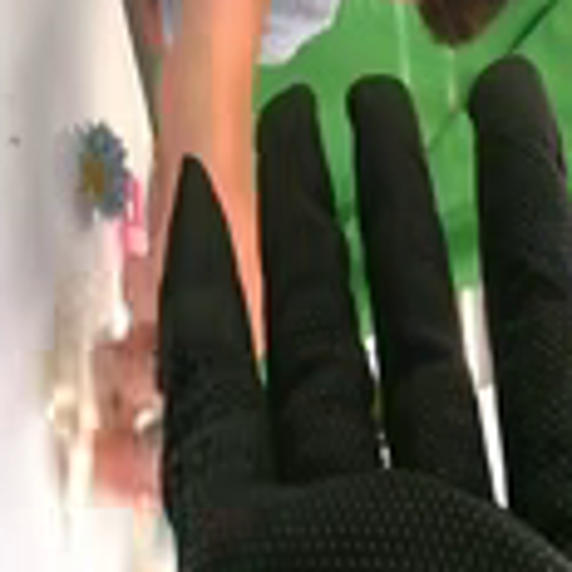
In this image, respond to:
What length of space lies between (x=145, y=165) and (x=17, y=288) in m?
0.20

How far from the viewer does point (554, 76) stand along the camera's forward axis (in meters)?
1.36

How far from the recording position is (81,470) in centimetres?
29.5

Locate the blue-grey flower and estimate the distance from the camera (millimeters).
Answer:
(101,170), 336 millimeters

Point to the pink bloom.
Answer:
(135,219)

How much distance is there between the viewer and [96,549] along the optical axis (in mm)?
296

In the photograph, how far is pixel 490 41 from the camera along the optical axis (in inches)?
53.60

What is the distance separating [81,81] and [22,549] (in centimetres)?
17.9

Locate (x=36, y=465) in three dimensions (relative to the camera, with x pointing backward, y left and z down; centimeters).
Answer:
(-25.8, 10.4, 4.3)

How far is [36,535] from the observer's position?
0.822 feet

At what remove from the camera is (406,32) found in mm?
1452

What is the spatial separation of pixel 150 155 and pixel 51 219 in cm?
17.5

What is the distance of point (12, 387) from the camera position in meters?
0.25

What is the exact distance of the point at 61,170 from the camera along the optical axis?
0.32 meters

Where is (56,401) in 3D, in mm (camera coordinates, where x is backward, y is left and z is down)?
(-281, 105, 30)
